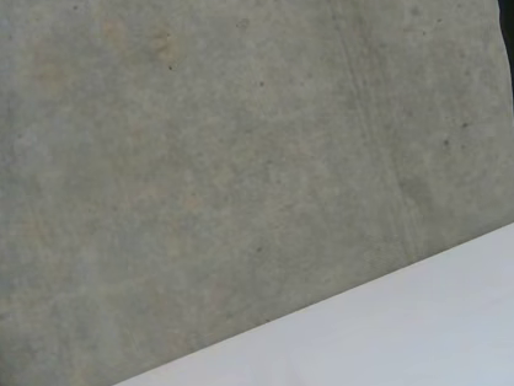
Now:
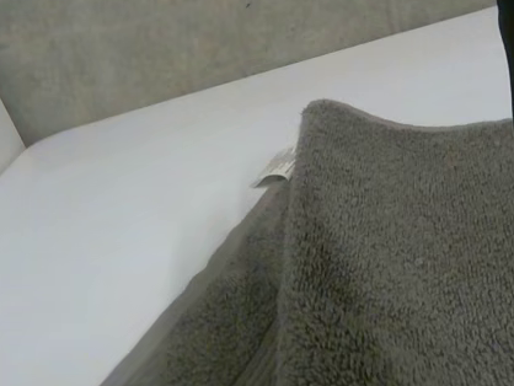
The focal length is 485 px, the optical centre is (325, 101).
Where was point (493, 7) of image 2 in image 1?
[510, 227]
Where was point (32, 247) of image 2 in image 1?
out of view
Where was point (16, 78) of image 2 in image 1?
[11, 351]
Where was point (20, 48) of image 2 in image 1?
[19, 318]
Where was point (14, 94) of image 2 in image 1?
[6, 370]
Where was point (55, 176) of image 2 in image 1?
out of view
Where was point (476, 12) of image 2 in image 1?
[492, 231]
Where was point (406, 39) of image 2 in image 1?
[425, 274]
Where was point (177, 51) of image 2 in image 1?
[186, 304]
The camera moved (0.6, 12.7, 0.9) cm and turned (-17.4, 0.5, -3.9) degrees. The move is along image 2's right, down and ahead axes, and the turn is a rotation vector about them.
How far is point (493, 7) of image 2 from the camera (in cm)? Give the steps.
Match in image 1: (510, 227)
Lens distortion: small
Corrected for the turn = (510, 227) rotated by (17.4, -0.5, 3.9) degrees = (495, 89)
Parallax in y = 89 − 7 = 82 px
Pixels from centre = 89 − 101 = -12 px
Depth = (focal length × move down − pixels from centre × move ahead) / parallax = (485 × 12.7 − (-12) × 0.9) / 82 = (6159.5 − (-10.8)) / 82 = 6170.3 / 82 = 75.2 cm
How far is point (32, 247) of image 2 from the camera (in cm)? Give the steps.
Match in image 1: out of view, so can't triangulate
Estimated depth ≈ 39.9 cm
